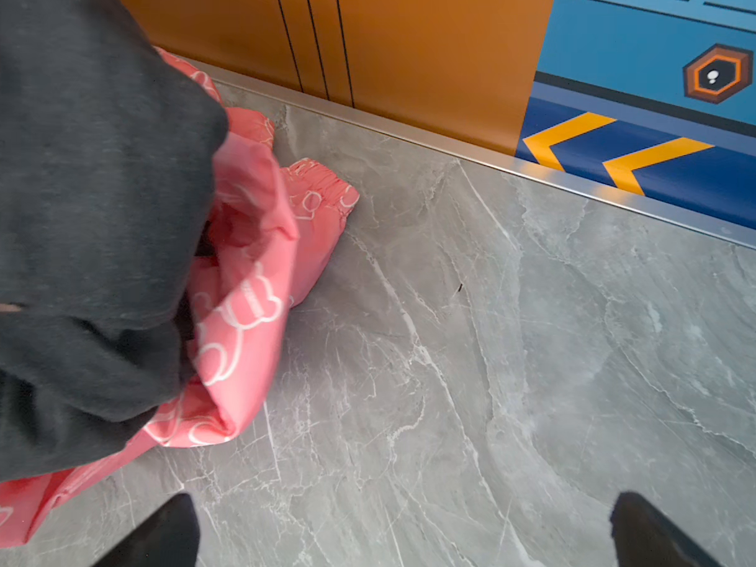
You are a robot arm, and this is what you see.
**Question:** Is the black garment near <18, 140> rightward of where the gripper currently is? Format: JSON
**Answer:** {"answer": false}

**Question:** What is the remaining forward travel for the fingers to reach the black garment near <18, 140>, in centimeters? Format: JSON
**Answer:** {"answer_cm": 6.9}

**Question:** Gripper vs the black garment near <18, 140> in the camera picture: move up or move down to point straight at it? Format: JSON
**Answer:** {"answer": "up"}

